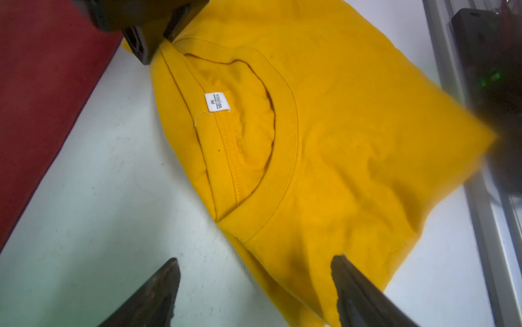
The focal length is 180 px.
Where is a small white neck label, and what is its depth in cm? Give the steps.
Location: (216, 101)
Endpoints: (206, 102), (227, 101)
Span in the image = sqrt((227 - 206)^2 + (102 - 101)^2) = 21 px
True span ≈ 1.7 cm
Depth = focal length * true span / span in the image = 180 * 1.7 / 21 = 14.6 cm
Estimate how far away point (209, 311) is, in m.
0.125
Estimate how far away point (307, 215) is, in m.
0.131
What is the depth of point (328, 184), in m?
0.142
